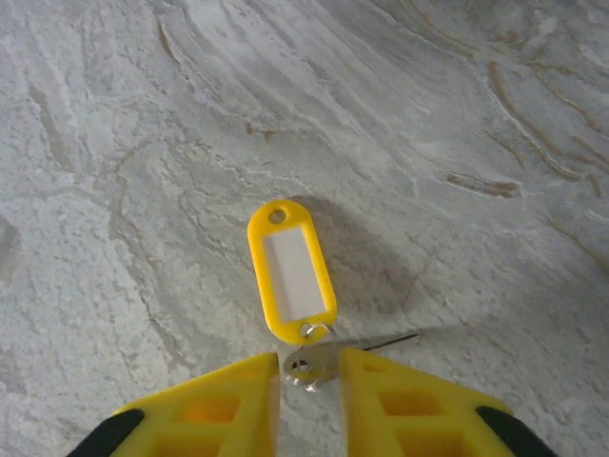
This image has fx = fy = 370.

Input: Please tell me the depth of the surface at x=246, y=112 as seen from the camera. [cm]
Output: 14.0 cm
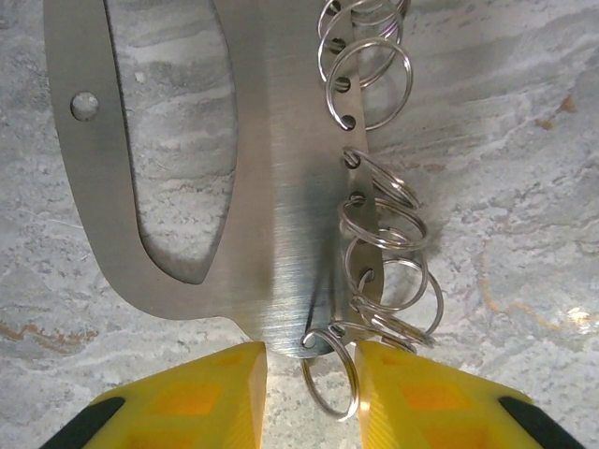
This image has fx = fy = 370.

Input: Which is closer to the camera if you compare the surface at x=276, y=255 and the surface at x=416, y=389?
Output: The surface at x=416, y=389
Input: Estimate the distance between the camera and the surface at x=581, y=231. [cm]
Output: 9.9 cm
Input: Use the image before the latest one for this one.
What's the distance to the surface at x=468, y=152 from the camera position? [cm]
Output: 12.8 cm
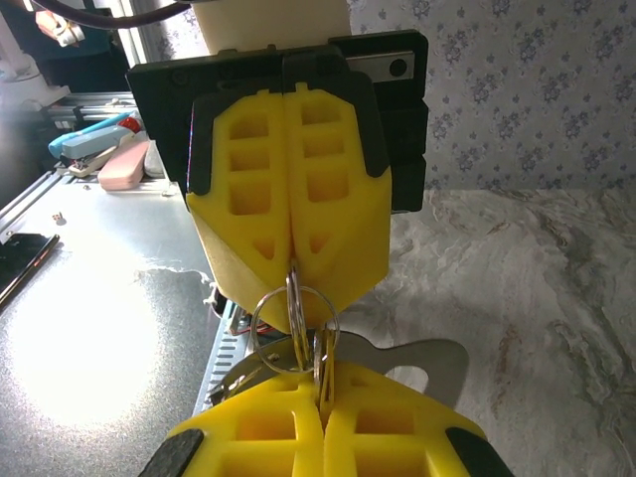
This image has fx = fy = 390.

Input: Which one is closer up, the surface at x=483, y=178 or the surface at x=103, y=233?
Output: The surface at x=103, y=233
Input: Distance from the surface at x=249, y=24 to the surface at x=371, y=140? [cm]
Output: 6.8 cm
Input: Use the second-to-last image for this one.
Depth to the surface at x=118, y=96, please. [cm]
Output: 9.9 cm
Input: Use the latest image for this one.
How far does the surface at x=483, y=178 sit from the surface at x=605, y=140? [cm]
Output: 21.2 cm
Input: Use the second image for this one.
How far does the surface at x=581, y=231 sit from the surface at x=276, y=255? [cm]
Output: 8.4 cm
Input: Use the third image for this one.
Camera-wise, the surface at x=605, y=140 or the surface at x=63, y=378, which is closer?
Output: The surface at x=63, y=378
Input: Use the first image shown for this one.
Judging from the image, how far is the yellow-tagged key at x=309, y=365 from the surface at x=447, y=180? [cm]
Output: 7.6 cm
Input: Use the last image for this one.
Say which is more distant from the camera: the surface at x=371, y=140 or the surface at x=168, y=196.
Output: The surface at x=168, y=196
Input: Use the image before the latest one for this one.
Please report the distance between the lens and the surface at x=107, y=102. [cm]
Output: 10.0 cm
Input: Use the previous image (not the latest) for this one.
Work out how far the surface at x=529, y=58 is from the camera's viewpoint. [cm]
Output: 9.7 cm
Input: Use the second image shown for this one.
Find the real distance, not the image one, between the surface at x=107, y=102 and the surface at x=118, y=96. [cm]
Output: 0.4 cm
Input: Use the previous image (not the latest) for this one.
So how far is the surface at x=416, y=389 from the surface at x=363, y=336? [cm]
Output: 3.2 cm
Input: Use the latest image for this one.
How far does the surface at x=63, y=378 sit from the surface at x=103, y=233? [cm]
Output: 27.2 cm
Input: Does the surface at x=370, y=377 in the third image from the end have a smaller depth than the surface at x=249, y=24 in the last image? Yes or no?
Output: Yes
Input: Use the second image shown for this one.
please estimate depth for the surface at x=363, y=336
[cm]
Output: 10.1 cm
